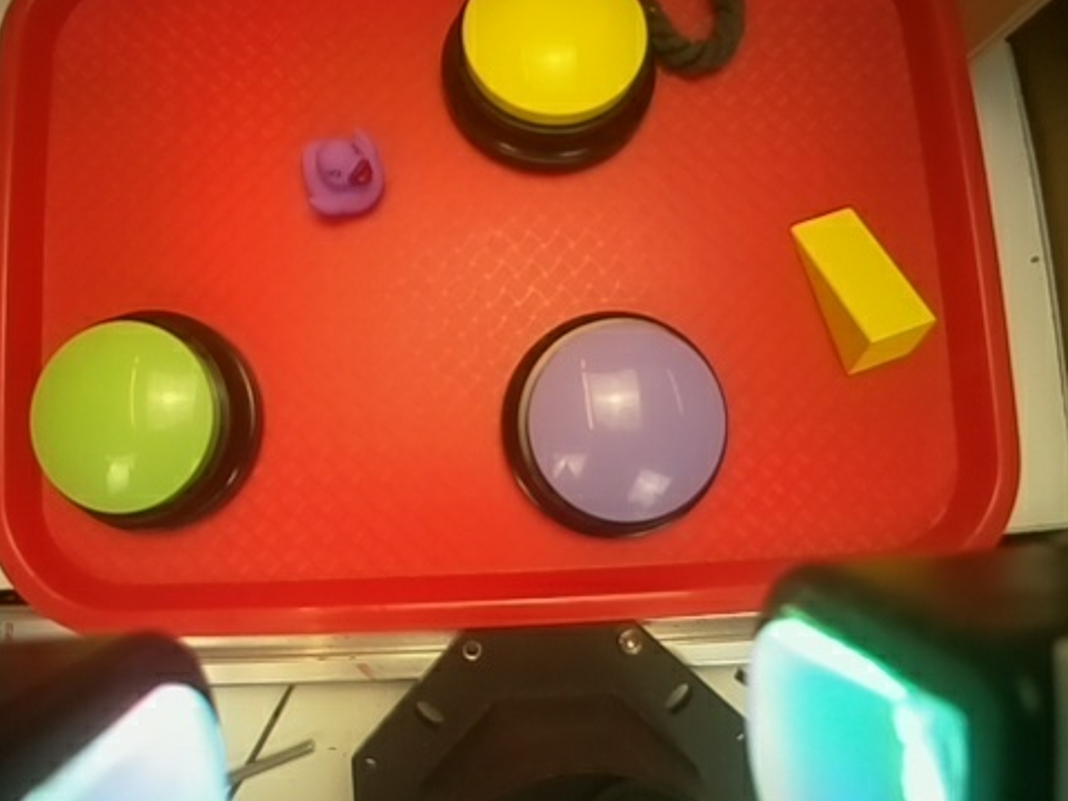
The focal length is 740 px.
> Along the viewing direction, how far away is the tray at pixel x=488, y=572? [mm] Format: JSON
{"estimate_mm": 294}
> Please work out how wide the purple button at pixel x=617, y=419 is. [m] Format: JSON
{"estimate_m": 0.079}
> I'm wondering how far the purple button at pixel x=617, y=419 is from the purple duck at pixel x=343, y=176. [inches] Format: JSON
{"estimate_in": 5.7}
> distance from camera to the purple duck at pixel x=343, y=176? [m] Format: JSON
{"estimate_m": 0.294}
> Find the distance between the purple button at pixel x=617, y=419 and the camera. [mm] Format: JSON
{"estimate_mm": 272}
